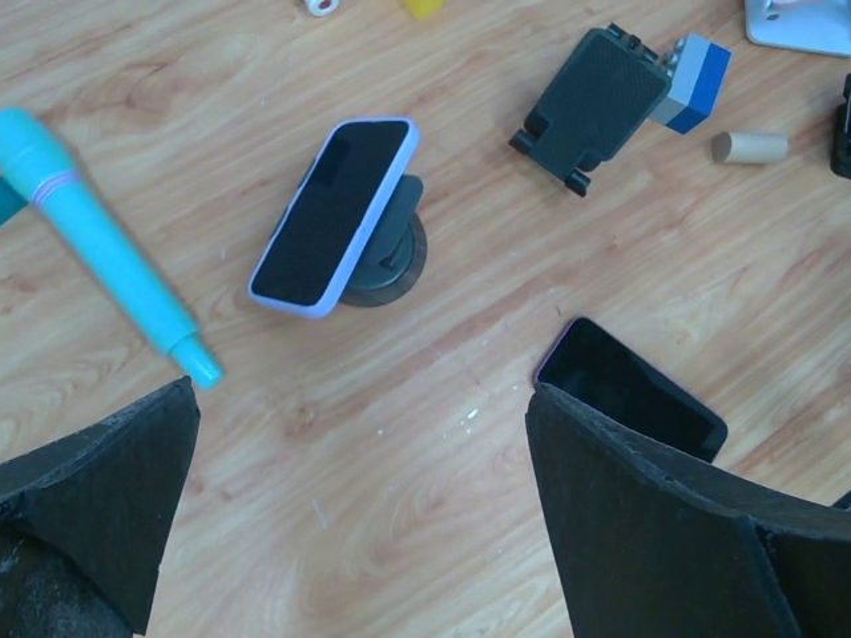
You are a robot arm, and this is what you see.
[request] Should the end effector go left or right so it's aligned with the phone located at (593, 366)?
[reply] right
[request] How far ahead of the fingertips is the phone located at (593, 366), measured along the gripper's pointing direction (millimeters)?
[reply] 168
